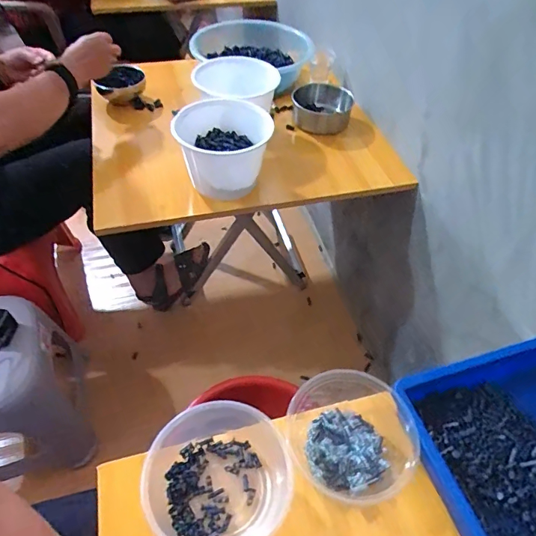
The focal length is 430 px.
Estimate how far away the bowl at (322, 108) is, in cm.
97.4
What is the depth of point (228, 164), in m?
0.729
